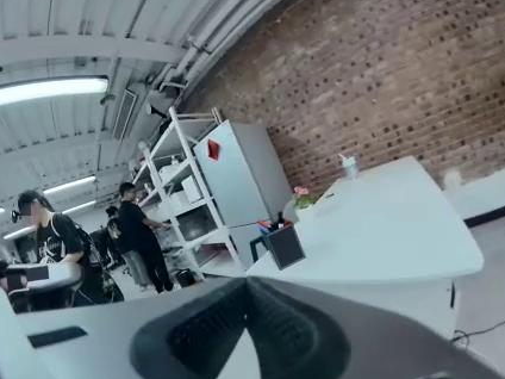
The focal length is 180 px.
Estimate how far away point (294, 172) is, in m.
1.795
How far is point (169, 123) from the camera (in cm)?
180.5
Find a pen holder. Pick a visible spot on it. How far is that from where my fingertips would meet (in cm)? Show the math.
Where the fingertips would meet: at (236, 268), depth ≈ 10.7 cm
Pen holder: at (286, 246), depth ≈ 50.1 cm
Ahead = object depth − fingertip depth = 50.1 − 10.7 = 39.4 cm
Right of the fingertips ≈ 12.0 cm
Down from the fingertips ≈ 12.6 cm
Total distance = √(ahead² + right² + down²) = √(39.4² + 12.0² + 12.6²) = 43.1 cm
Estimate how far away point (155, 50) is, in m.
1.666
